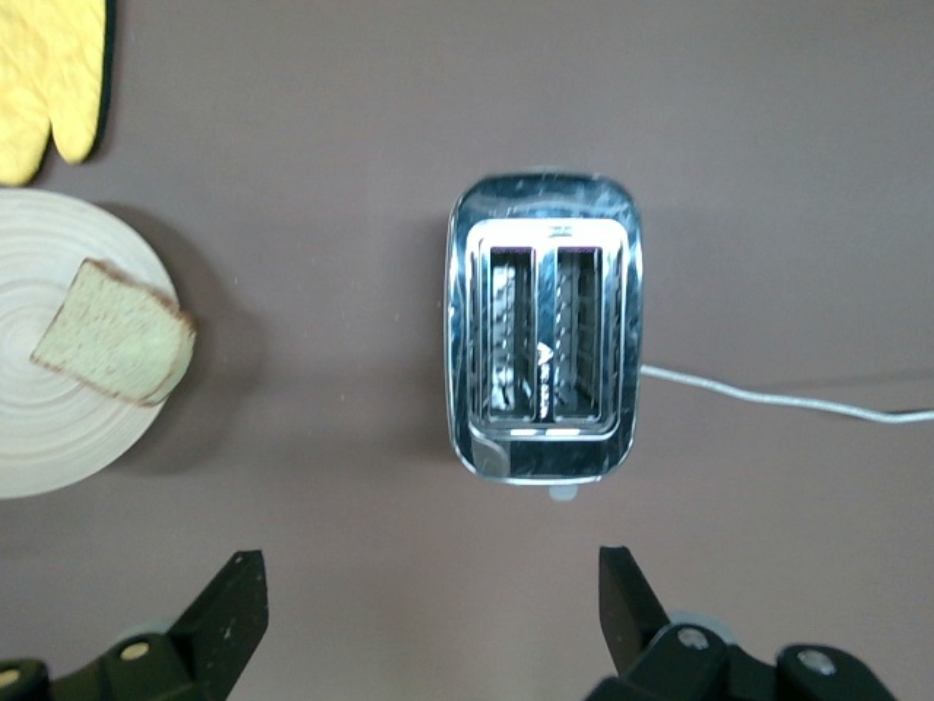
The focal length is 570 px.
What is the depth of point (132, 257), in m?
0.597
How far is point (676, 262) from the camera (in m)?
0.614
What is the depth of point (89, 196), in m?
0.616
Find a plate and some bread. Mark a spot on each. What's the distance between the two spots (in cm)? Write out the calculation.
Plate: pixel (63, 431), depth: about 62.0 cm
Bread: pixel (118, 335), depth: about 61.2 cm
Offset in the image plane: about 12.6 cm
Depth offset = 62.0 - 61.2 = 0.8 cm
Distance = sqrt(offset in the image plane^2 + depth offset^2) = sqrt(12.6^2 + 0.8^2) = 12.6 cm
